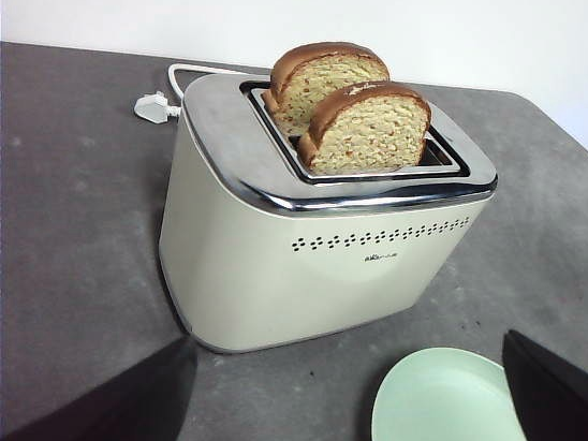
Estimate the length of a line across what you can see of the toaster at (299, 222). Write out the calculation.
Real size: about 24.6 cm
Edges: (166, 200), (452, 249)
Size in the image = sqrt((452 - 166)^2 + (249 - 200)^2) = 290 px
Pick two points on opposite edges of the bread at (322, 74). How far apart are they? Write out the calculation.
Real size: about 8.9 cm
Edges: (268, 109), (364, 48)
Size in the image = sqrt((364 - 268)^2 + (109 - 48)^2) = 114 px
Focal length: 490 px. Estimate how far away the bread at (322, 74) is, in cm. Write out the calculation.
Depth = focal length * real size / size in the image = 490 * 8.9 / 114 = 38.3 cm
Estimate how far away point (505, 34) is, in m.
1.029
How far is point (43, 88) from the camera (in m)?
0.567
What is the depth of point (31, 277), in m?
0.395
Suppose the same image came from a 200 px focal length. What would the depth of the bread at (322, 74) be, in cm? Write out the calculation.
Depth = focal length * real size / size in the image = 200 * 8.9 / 114 = 15.6 cm
